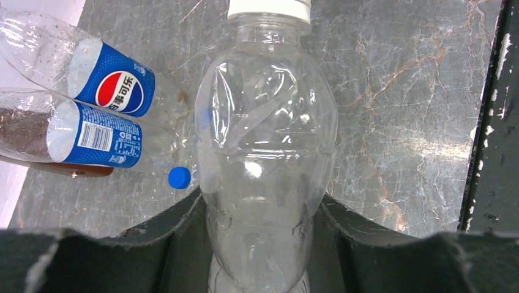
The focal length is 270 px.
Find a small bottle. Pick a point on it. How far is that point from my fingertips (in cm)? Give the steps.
Where the fingertips would meet: pixel (260, 180), depth: about 14.9 cm
Small bottle: pixel (62, 58), depth: about 23.8 cm
Ahead = object depth - fingertip depth = 23.8 - 14.9 = 8.9 cm
Right of the fingertips: about -18.2 cm
Down from the fingertips: about -10.0 cm
Distance = sqrt(ahead^2 + right^2 + down^2) = sqrt(8.9^2 + (-18.2)^2 + (-10.0)^2) = 22.6 cm
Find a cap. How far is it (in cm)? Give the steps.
Pixel: (179, 178)
Opposite edges: (168, 177), (190, 177)
Size in the image = 190 - 168 = 22 px
True size: about 3.0 cm
Distance = focal length * true size / size in the image = 270 * 3.0 / 22 = 36.8 cm
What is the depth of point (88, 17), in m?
0.540
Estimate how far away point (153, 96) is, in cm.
32.7
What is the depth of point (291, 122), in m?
0.084
